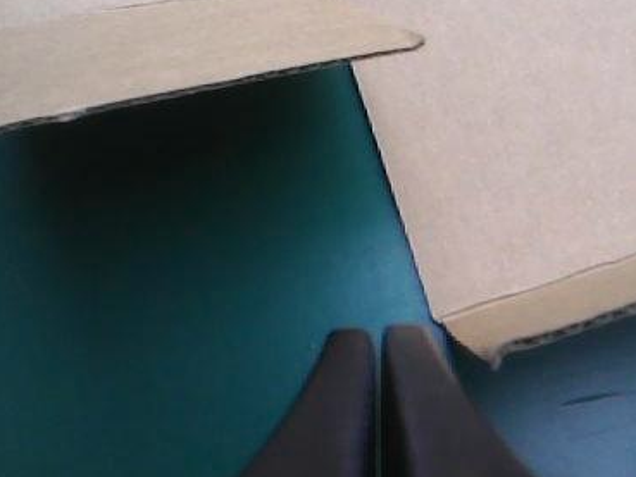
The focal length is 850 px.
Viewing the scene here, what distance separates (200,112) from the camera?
214 millimetres

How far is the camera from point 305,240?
0.205 m

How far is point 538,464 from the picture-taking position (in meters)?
0.190

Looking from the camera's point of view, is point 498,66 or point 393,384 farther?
point 498,66

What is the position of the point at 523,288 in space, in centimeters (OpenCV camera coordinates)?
(4.8, 1.2, 19.7)

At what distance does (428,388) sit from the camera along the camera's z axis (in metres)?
0.098

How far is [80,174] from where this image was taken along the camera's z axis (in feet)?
0.704

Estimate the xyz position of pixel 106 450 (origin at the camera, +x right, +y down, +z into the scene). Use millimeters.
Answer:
(-47, 47, 201)

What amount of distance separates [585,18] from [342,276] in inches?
3.49

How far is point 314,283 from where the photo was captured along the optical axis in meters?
0.203

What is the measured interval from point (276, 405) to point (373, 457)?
0.099 meters

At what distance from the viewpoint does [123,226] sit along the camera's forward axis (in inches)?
8.30

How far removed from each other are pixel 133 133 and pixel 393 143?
65 mm

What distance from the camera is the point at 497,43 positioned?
208mm

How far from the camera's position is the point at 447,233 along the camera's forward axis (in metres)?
0.201

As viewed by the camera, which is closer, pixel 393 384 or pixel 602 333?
pixel 393 384

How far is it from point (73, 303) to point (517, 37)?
126mm

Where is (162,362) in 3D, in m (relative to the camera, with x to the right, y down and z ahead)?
(-0.036, 0.028, 0.204)

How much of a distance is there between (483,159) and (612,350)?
53 mm

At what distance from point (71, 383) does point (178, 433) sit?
28 millimetres
